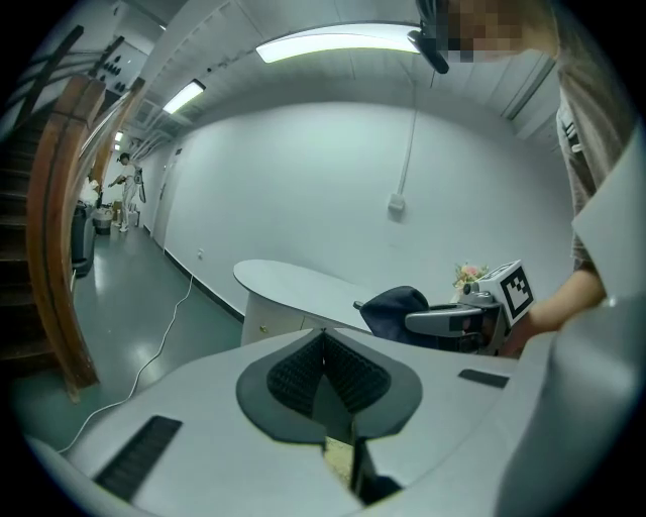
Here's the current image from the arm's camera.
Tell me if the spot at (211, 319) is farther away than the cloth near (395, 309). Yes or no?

yes

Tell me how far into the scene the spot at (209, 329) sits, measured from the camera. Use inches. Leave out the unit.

40.1

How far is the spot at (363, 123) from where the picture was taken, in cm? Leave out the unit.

94.4

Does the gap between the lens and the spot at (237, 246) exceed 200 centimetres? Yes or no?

no

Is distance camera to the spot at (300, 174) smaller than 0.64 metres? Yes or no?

no

